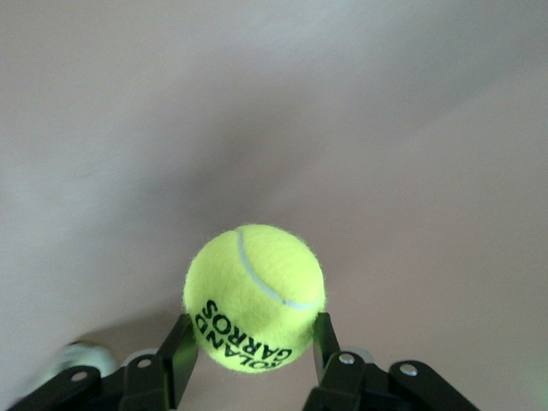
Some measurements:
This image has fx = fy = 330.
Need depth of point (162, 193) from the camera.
0.338 metres.

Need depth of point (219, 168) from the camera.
0.328 metres.

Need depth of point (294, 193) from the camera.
0.340 metres.

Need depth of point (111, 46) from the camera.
0.281 metres.

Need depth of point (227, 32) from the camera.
0.278 metres.

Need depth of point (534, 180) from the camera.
0.339 metres.

